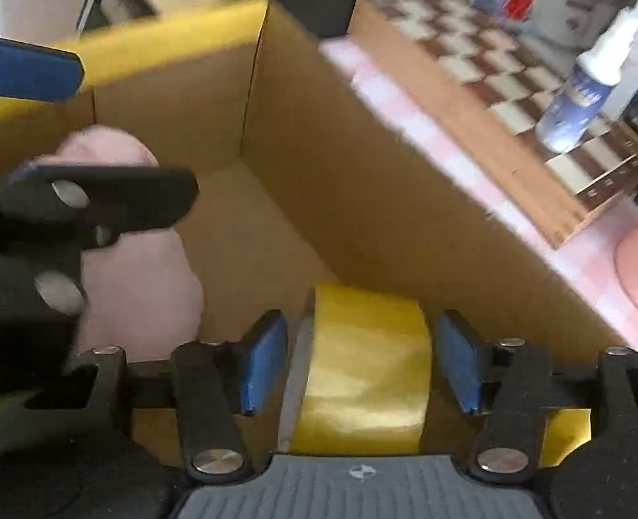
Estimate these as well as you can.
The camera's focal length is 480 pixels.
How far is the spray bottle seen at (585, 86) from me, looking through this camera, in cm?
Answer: Approx. 27.8 centimetres
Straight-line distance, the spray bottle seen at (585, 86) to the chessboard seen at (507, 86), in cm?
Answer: Approx. 9.2 centimetres
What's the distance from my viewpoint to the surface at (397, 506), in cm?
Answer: Approx. 5.2 centimetres
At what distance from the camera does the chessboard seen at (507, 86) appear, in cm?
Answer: Approx. 36.2 centimetres
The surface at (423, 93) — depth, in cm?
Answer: Approx. 37.7 centimetres
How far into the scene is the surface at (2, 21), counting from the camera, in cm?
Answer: Approx. 148.1 centimetres
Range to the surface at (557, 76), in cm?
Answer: Approx. 39.8 centimetres
